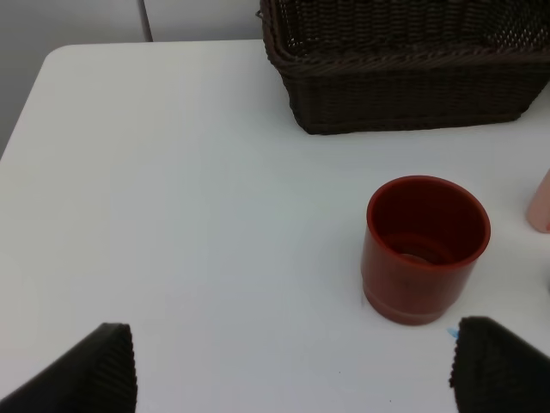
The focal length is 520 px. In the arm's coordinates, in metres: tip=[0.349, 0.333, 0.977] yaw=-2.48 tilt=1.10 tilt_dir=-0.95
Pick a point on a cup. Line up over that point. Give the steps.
Cup: at (425, 245)
Where the gripper would land: below the image
Offset right in the image: about 0.143 m
Offset up in the image: about 0.202 m
Image right, in the arm's axes = (cos(yaw), sin(yaw)) = (cos(-2.48), sin(-2.48)) = (-0.789, -0.614)
Image up, in the arm's axes = (-sin(yaw), cos(yaw)) = (0.614, -0.789)
Move = offset right * image right + offset up * image up = 0.143 * (-0.789, -0.614) + 0.202 * (0.614, -0.789) = (0.011, -0.247) m
Target = tip + move = (0.349, 0.333) + (0.011, -0.247) = (0.360, 0.086) m
Distance to move = sqrt(0.011^2 + (-0.247)^2) = 0.247 m
Already lined up (within 0.02 m)? 0.247 >= 0.02, so no
